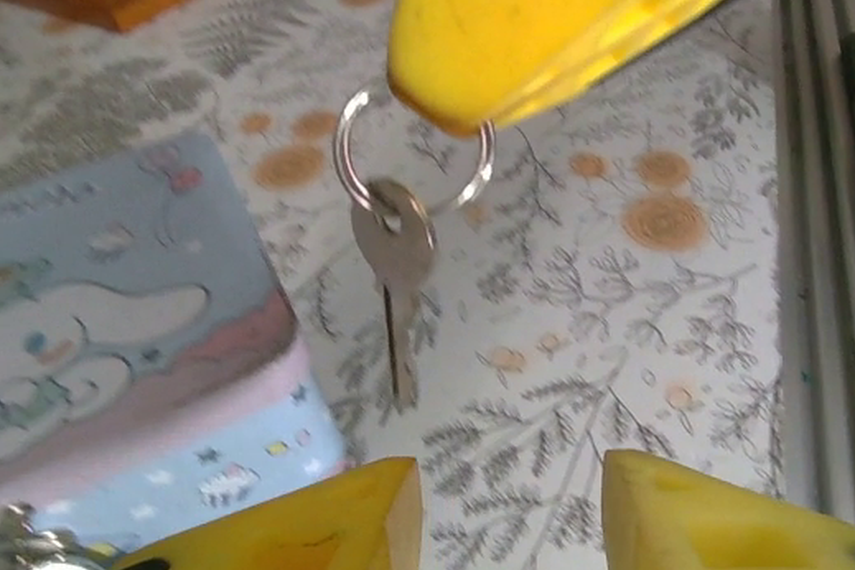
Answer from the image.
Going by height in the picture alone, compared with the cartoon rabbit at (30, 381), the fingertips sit lower.
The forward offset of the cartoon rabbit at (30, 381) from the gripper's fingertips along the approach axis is 7 centimetres.
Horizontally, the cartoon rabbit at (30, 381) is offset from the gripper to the left.
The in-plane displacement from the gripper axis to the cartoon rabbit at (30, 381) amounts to 13 centimetres left and 3 centimetres down.
